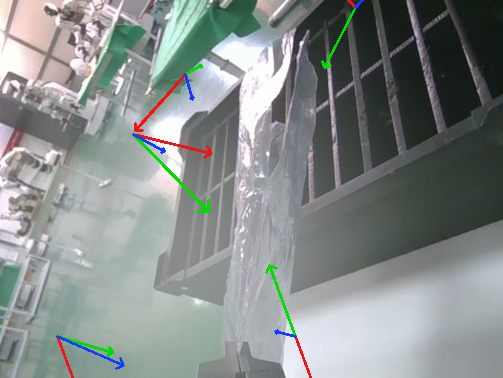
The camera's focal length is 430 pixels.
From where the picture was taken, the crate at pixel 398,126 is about 0.4 m away.
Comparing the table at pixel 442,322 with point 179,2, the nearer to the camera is the table at pixel 442,322.
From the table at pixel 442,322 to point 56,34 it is 8.6 m.
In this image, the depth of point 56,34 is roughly 7.6 m.
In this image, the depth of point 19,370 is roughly 5.6 m.
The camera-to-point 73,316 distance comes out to 4.5 m.
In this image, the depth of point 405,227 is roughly 0.5 m.
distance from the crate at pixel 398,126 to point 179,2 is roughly 2.1 m
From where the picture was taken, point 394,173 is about 0.4 m away.
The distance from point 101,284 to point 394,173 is 4.1 m.
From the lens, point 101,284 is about 4.1 m away.
